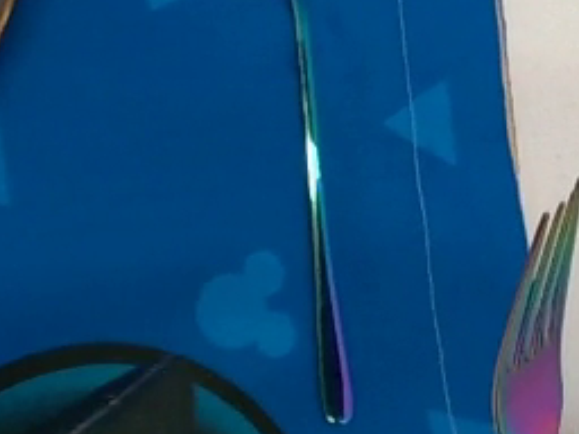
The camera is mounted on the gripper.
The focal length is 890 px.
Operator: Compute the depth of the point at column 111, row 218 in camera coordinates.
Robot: 0.281 m
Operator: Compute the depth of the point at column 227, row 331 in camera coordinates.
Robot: 0.291 m
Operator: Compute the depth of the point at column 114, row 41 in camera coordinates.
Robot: 0.284 m
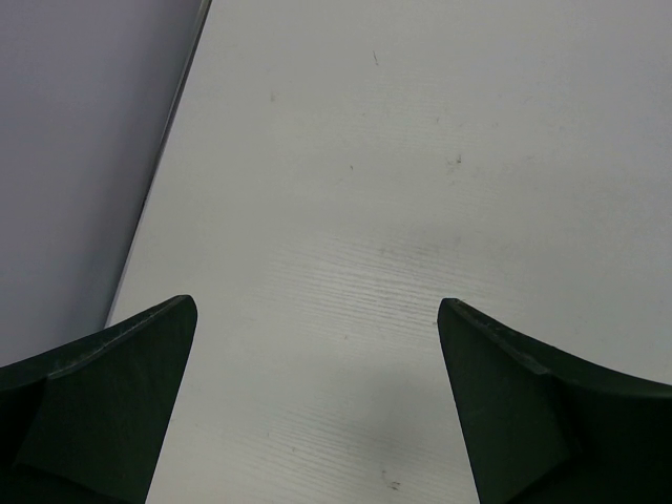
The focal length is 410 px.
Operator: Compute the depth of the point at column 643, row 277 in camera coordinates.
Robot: 0.317 m
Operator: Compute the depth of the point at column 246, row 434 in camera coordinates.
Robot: 0.343 m
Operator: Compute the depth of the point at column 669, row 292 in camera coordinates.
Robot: 0.312 m
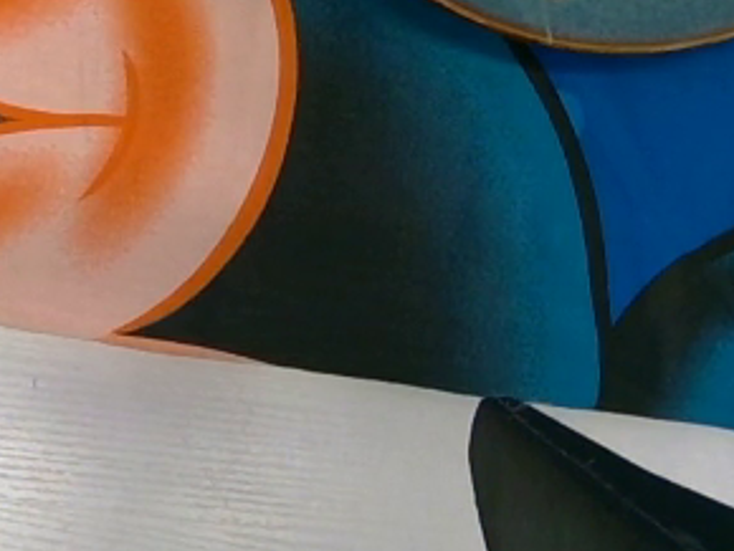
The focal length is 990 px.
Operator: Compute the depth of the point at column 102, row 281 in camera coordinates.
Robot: 0.277 m
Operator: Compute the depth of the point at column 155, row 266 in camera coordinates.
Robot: 0.280 m
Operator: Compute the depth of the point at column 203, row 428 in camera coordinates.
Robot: 0.291 m
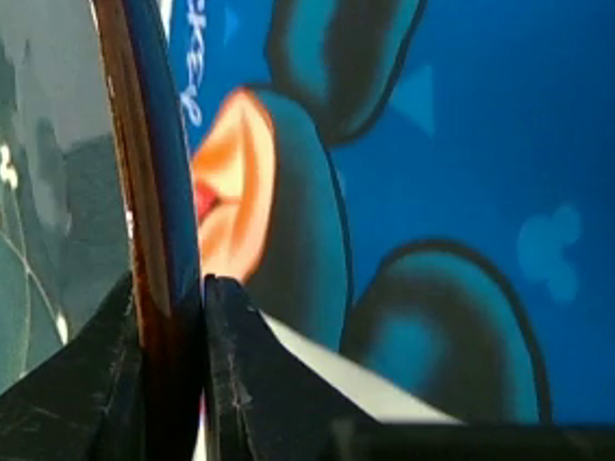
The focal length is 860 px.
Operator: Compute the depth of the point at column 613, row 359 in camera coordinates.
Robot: 0.305 m
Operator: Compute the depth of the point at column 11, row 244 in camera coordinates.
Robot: 0.236 m
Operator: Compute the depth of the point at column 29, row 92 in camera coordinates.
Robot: 0.203 m
